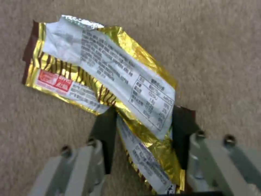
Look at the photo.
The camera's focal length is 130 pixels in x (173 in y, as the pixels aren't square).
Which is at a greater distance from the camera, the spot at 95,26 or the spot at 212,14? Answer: The spot at 212,14.
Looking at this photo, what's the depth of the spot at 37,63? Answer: 140 millimetres.
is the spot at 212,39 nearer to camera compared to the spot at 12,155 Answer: No.
